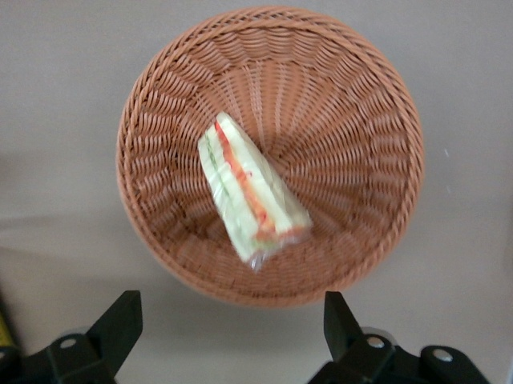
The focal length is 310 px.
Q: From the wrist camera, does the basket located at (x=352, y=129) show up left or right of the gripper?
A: right
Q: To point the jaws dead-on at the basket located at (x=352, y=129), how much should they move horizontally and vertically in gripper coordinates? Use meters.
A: 0.110 to the right, 0.094 up
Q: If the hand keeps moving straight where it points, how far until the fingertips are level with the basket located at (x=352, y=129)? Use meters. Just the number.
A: 0.175
